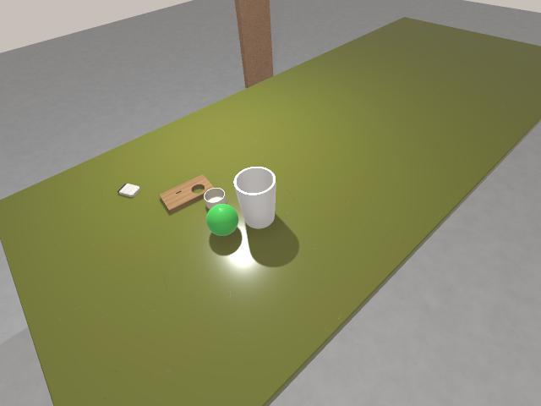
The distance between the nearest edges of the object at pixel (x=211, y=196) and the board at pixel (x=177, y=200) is 0.4 inches.
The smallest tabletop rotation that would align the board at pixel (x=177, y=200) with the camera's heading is 59°.
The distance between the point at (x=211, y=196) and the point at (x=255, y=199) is 7.2 inches.
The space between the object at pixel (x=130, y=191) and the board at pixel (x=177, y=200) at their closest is 2.6 inches.
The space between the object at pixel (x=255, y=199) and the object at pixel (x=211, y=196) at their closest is 2.1 inches.
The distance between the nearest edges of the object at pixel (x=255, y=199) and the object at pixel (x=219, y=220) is 0.4 inches.
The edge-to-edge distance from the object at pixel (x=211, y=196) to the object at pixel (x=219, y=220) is 1.2 inches.
